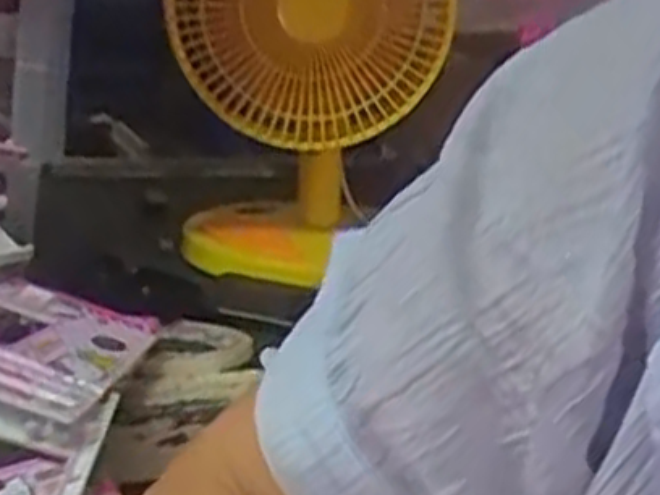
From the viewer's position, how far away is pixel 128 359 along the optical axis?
0.60 meters

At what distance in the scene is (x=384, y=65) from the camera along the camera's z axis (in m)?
0.82

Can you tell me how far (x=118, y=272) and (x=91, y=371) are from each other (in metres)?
0.24

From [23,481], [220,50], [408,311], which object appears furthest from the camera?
[220,50]

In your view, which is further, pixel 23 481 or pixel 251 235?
pixel 251 235

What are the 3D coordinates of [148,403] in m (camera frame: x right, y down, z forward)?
(-0.105, 0.090, 0.617)

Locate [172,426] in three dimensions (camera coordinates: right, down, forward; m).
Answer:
(-0.092, 0.104, 0.620)

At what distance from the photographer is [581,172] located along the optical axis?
0.27 m

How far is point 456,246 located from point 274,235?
63.5 cm

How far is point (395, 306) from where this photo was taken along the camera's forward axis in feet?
0.94

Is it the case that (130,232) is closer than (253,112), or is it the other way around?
(253,112)

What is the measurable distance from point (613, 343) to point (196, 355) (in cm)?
47.3

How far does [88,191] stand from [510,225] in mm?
643

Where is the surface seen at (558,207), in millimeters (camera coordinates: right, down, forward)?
(58, -10, 267)

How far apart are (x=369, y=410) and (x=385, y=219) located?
7.2cm

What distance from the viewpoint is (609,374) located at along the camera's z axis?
25.0 centimetres

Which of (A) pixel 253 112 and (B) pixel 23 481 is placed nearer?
(B) pixel 23 481

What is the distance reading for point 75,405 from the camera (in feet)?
1.75

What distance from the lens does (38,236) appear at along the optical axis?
0.75 metres

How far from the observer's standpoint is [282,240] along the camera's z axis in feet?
2.99

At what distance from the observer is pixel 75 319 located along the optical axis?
0.63 metres

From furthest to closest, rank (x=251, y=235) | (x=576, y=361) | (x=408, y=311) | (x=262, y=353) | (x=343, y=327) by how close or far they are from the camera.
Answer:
(x=251, y=235)
(x=262, y=353)
(x=343, y=327)
(x=408, y=311)
(x=576, y=361)

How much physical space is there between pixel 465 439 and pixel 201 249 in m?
0.63
